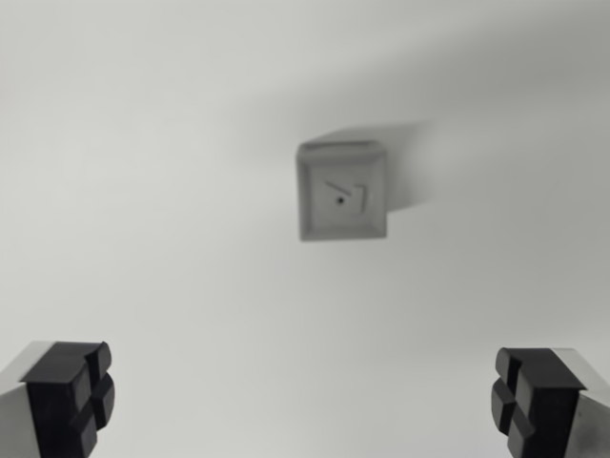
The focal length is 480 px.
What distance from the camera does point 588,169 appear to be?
333 mm

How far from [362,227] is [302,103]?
0.095m

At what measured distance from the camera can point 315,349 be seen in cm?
37.5

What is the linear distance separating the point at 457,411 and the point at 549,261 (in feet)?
0.458

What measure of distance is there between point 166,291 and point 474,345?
23.8 cm

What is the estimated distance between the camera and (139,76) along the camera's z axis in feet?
1.046

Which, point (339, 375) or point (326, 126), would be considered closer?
point (326, 126)

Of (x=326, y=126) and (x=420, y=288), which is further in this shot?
(x=420, y=288)

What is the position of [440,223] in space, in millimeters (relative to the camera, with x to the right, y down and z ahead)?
(92, -5, 345)

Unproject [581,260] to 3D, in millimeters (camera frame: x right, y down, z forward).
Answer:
(195, 22, 353)

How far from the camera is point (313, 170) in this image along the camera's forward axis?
28.7cm

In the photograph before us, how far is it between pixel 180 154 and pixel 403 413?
0.870ft

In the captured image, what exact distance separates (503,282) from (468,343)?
5.4 centimetres

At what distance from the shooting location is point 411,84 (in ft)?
1.044

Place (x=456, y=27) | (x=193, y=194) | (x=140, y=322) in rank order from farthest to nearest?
(x=140, y=322), (x=193, y=194), (x=456, y=27)

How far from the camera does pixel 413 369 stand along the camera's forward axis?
379mm

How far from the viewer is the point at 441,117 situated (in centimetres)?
32.4

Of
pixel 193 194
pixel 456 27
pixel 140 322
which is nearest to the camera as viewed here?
pixel 456 27

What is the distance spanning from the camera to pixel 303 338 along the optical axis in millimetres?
373

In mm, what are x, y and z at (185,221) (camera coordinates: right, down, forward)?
(-91, -6, 347)

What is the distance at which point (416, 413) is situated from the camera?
391 millimetres

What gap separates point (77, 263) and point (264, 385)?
169 millimetres

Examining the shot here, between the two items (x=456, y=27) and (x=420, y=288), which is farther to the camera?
(x=420, y=288)
